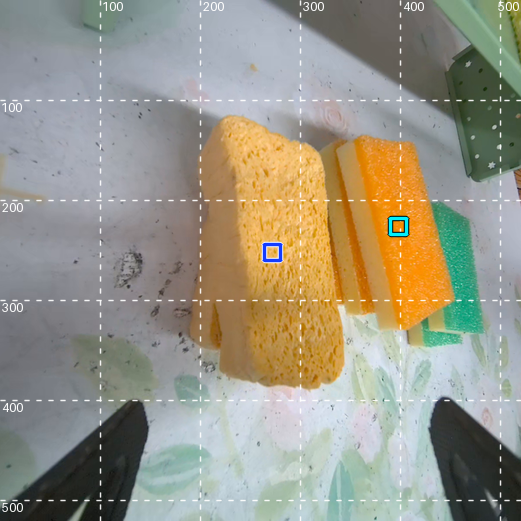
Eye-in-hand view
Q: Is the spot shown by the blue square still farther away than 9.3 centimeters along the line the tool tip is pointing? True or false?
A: False
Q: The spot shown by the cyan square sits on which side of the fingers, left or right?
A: Looks like right.
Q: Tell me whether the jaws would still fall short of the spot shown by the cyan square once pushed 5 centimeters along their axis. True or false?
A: True
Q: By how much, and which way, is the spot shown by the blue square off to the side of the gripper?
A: About 0.7 centimeters left, I think.
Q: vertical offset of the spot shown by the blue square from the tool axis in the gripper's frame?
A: Just 2.9 centimeters up.
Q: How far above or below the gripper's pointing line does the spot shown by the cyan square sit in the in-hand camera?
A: Should be 1.6 centimeters up.
